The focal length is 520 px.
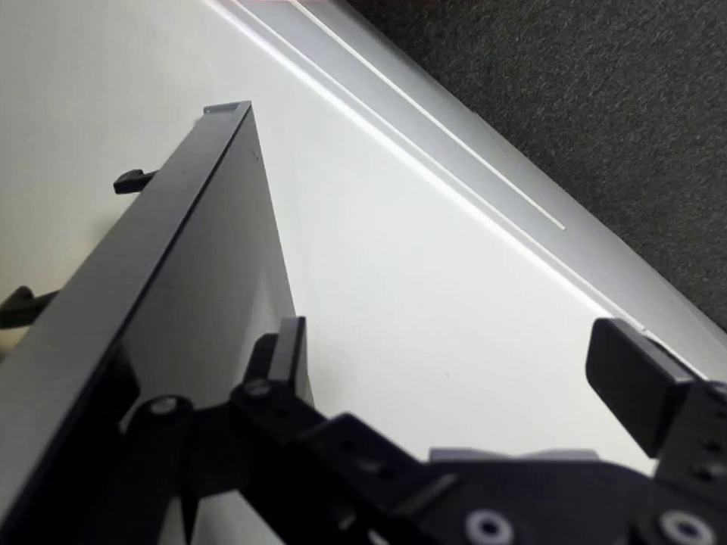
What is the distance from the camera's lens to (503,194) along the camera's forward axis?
465 mm

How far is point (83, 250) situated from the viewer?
0.323 m

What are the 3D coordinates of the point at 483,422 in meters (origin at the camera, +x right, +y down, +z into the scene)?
(0.096, 0.121, 0.420)

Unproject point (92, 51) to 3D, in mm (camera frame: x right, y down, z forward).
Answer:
(-140, -114, 262)

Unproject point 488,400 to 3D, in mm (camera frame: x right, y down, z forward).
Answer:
(97, 99, 407)

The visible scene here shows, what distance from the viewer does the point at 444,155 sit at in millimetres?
405

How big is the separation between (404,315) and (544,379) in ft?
0.413

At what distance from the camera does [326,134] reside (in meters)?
0.291

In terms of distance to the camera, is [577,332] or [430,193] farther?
[577,332]

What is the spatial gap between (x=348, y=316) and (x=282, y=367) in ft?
0.767

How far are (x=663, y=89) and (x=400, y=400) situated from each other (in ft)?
3.720

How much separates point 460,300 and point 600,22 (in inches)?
40.20

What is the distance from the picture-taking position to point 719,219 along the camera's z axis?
1.364 metres

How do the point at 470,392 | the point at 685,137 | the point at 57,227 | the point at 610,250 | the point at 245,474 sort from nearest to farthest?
1. the point at 245,474
2. the point at 57,227
3. the point at 470,392
4. the point at 610,250
5. the point at 685,137

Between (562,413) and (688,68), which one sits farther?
(688,68)

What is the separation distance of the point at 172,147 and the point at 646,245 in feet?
4.595

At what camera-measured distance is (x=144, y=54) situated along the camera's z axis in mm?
264

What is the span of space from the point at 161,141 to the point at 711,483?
0.938 ft

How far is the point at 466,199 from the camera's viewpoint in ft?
1.055

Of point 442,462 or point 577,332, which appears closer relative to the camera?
point 442,462

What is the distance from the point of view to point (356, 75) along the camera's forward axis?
40.4cm

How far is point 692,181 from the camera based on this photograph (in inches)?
51.49

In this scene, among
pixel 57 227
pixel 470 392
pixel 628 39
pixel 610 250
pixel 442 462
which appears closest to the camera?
pixel 442 462
